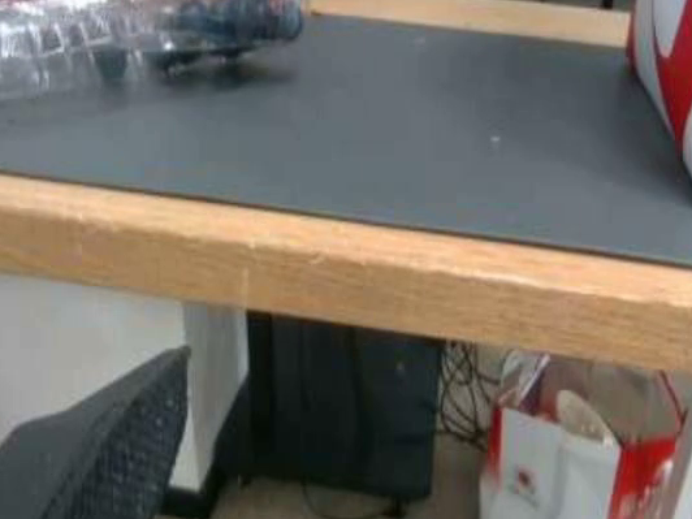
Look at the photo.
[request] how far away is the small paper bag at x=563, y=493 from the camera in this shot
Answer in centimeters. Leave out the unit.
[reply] 98.5
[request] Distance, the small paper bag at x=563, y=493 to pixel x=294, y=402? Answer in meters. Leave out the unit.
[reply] 0.601
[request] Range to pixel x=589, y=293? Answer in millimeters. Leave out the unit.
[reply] 250
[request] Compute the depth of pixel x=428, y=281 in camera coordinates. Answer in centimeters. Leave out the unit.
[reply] 25.8
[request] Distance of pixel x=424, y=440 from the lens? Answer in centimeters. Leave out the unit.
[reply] 129.7
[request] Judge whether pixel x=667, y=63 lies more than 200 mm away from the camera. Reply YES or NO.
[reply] YES
